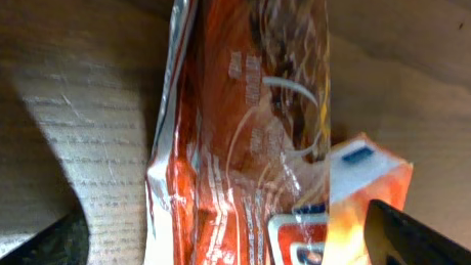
TCP correction for the reddish snack packet @ (238,171) (centimeters; use signs: + is right and down) = (+0.5, -2.8)
